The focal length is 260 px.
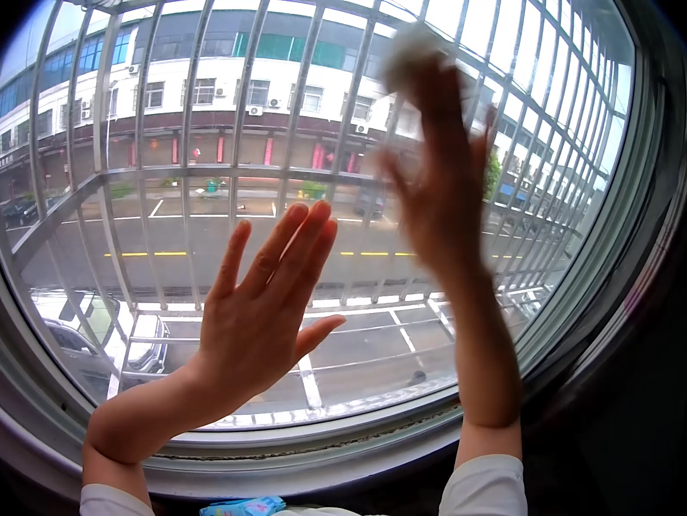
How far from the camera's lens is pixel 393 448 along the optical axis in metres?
0.470

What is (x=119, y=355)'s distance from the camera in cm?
49.1

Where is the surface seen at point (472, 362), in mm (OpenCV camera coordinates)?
(127, 102, 224)

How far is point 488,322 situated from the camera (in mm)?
196

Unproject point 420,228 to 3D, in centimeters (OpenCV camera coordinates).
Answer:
(5.1, -2.0, 16.9)

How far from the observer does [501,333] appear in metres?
0.202

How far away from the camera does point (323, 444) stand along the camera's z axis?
43.4cm

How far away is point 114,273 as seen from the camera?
21.92 inches

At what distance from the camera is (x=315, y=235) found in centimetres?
18.5

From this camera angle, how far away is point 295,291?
0.186 meters

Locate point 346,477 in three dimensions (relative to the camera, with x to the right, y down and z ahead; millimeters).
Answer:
(5, 456, 408)

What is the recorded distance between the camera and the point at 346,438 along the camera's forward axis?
458 millimetres
